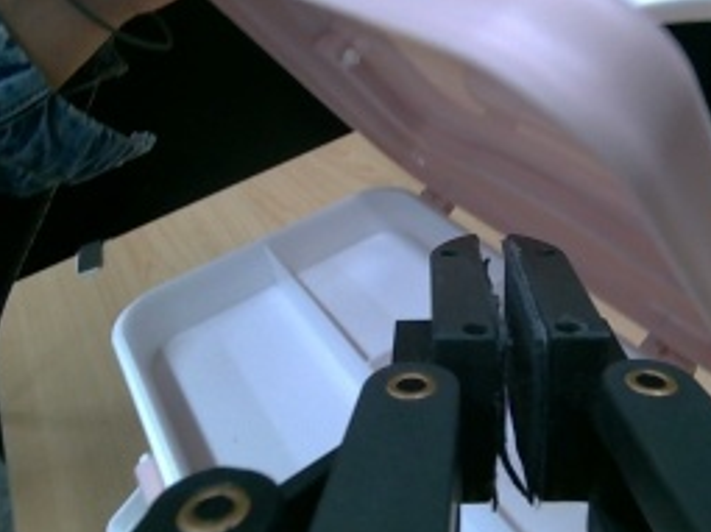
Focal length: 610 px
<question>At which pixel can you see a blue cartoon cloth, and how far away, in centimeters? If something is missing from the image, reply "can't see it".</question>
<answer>can't see it</answer>
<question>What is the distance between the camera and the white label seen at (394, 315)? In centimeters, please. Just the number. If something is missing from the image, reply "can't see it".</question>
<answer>can't see it</answer>
<question>What's the as-the-crow-flies distance from the point at (453, 40) to the point at (709, 98)? In centimeters, please. Just the number.</question>
<answer>178.0</answer>
<question>how far away is the tray seen at (269, 338) from the camera in this shot
In centimeters, please. Just the number. If something is missing from the image, reply "can't see it".</question>
<answer>29.3</answer>
